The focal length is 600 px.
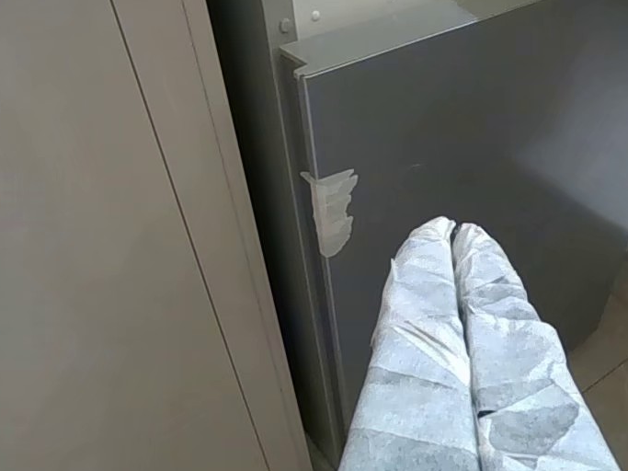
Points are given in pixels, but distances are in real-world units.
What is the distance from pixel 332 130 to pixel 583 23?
30.4cm

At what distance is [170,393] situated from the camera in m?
0.705

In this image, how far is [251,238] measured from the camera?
25.14 inches

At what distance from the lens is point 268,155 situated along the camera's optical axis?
0.578 meters

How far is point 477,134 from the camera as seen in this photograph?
0.599 metres

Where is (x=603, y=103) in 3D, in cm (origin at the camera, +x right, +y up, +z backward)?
(35.0, 16.1, -69.7)

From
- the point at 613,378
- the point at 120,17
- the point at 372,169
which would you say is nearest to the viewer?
the point at 120,17

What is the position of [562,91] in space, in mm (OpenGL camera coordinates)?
(272, 159, -638)

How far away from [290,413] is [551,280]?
450mm

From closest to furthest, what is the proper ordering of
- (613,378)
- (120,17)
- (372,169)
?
(120,17)
(372,169)
(613,378)

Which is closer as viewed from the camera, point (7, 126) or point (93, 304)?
point (7, 126)

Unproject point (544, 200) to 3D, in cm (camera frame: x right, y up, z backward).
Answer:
(29.8, 4.7, -74.9)

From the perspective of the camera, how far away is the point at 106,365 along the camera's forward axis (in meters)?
0.628

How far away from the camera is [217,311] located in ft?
2.195

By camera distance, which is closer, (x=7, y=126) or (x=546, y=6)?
(x=7, y=126)

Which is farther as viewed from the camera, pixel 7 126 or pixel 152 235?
pixel 152 235

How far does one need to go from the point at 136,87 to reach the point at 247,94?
0.102 meters

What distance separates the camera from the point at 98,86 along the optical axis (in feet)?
1.541

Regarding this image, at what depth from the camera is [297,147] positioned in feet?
1.724

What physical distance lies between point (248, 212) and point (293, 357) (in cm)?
26.5

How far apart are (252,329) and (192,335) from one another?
7.6cm

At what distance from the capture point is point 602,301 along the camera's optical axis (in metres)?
1.106

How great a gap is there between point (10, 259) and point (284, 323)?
336 millimetres
